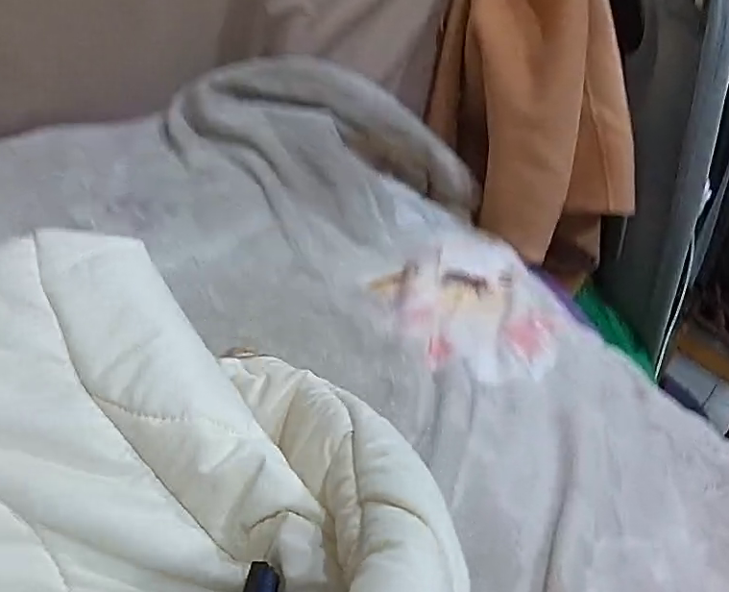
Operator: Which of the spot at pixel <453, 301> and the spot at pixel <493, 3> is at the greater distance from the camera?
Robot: The spot at pixel <493, 3>
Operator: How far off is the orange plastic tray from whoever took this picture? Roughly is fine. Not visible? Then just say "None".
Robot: None
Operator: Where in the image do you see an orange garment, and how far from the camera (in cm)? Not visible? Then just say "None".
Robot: <538, 69>, 63 cm
